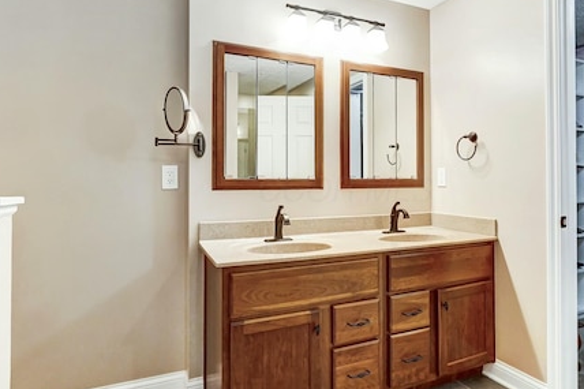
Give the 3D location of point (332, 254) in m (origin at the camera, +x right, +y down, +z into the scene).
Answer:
(0.19, 0.27, 1.80)

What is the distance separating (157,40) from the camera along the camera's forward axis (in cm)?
223

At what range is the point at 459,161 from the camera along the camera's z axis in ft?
7.95

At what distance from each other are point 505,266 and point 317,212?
1108 mm

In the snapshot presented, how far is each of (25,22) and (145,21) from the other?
508mm

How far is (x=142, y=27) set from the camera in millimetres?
2202

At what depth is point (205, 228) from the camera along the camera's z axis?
7.14 ft

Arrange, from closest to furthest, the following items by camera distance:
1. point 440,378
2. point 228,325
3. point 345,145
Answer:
point 228,325 → point 440,378 → point 345,145

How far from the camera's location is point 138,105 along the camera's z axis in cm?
219

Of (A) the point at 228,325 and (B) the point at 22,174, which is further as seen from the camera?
(B) the point at 22,174

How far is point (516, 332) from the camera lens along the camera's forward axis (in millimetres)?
2039

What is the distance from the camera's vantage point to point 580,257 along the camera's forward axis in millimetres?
3034

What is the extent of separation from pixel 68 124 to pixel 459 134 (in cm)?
213

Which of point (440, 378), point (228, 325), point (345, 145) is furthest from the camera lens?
point (345, 145)

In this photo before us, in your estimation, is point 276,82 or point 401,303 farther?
point 276,82

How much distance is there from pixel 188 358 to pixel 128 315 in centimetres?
38

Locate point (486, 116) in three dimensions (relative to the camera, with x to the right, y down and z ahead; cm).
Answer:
(113, -45, 220)

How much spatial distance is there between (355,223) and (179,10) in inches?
61.0

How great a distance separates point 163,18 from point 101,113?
1.96 ft

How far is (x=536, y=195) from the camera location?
189 centimetres

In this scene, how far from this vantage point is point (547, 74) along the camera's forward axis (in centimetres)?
182

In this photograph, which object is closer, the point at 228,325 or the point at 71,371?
the point at 228,325

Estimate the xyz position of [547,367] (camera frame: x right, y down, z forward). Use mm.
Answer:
(1254, 850, 1841)
